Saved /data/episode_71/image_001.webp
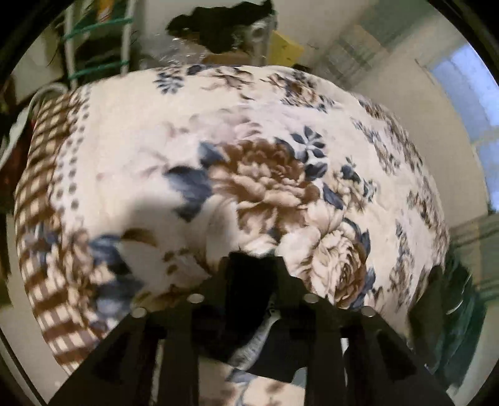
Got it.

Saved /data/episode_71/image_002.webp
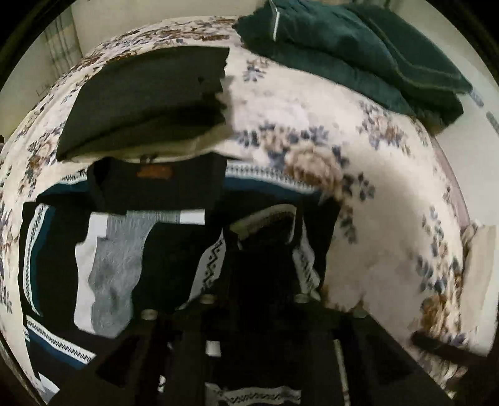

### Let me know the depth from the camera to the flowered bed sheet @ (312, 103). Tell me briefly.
I'd say 12.9 in.

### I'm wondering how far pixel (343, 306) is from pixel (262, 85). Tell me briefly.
approx 15.8 in

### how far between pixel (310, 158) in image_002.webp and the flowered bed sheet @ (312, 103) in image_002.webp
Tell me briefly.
Just about 5.9 in.

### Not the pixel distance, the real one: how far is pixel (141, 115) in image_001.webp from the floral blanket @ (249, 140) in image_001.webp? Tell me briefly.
Just about 5.9 in.

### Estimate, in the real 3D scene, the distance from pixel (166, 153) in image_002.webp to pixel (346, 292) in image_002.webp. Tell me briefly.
Estimated: 11.5 in.

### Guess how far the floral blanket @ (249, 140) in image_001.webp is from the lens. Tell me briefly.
Estimated at 9.6 in.

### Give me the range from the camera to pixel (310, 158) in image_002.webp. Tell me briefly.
Approximately 10.6 in.

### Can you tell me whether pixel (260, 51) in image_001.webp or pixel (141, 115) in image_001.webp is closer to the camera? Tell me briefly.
Pixel (141, 115) in image_001.webp is the nearer one.

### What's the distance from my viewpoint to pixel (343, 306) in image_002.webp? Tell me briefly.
I'd say 7.5 in.

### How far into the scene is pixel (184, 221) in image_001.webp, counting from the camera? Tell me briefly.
Estimated at 7.0 in.

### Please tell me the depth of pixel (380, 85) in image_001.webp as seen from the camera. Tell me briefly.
40.6 in or so.

